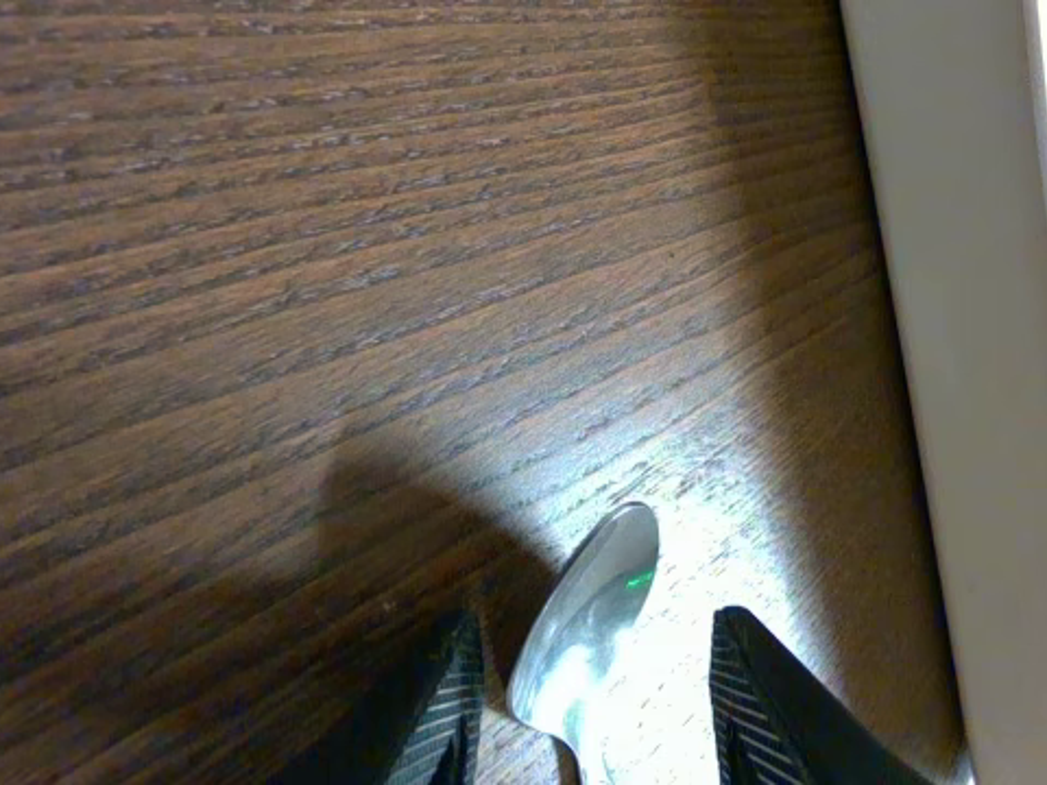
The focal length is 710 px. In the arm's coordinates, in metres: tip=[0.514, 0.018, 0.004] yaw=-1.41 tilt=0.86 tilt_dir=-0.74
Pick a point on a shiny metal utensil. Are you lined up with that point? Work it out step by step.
Shiny metal utensil: at (581, 633)
Spot straight below the gripper: (548, 628)
Error right in the picture ≈ 0.007 m
Error up in the picture ≈ -0.002 m
Picture right, in the arm's axes = (cos(yaw), sin(yaw)) = (cos(-1.41), sin(-1.41)) = (0.160, -0.987)
Picture up, in the arm's axes = (-sin(yaw), cos(yaw)) = (0.987, 0.160)
Move = error right × picture right + error up × picture up = 0.007 × (0.160, -0.987) + (-0.002) × (0.987, 0.160) = (-0.001, -0.007) m
New position = tip + move = (0.514, 0.018) + (-0.001, -0.007) = (0.513, 0.011) m
Length of the move = √((-0.001)² + (-0.007)²) = 0.007 m
Lined up (within 0.02 m)? 0.007 < 0.02, so yes
